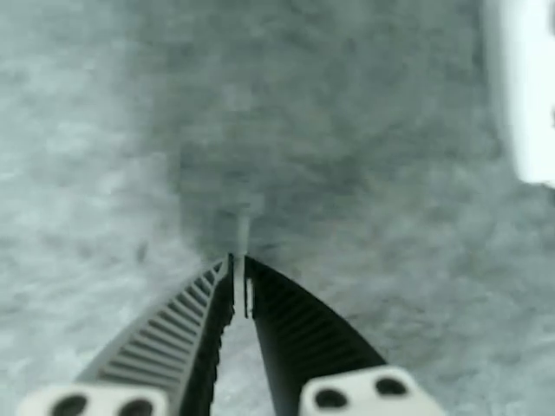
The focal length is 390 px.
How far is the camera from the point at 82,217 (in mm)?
114

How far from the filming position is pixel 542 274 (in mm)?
132

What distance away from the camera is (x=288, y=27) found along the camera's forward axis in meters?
0.095

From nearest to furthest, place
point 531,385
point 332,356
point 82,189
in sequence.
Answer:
1. point 332,356
2. point 82,189
3. point 531,385

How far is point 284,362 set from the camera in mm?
85

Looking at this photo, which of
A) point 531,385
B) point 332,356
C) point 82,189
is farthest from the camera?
point 531,385

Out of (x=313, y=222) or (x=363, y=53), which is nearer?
(x=363, y=53)

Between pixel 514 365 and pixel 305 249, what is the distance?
0.099m

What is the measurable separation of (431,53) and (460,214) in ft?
0.162

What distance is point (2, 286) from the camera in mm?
123

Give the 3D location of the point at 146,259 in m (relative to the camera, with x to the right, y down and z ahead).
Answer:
(-0.041, 0.016, 0.122)

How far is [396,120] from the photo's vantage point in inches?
4.21

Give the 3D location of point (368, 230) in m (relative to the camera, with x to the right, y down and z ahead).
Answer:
(0.028, 0.007, 0.122)

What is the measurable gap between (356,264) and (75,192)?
0.087m

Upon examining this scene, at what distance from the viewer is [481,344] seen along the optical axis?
145 mm

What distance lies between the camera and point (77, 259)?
12.1cm

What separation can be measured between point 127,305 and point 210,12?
92 millimetres

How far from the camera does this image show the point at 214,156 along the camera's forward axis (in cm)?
10.9

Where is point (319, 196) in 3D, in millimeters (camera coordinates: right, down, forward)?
(12, -3, 116)

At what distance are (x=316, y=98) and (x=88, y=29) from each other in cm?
5.7

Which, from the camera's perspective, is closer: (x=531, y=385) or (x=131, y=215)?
(x=131, y=215)

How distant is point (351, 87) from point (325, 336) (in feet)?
0.206

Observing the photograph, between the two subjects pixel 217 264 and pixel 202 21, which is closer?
pixel 202 21
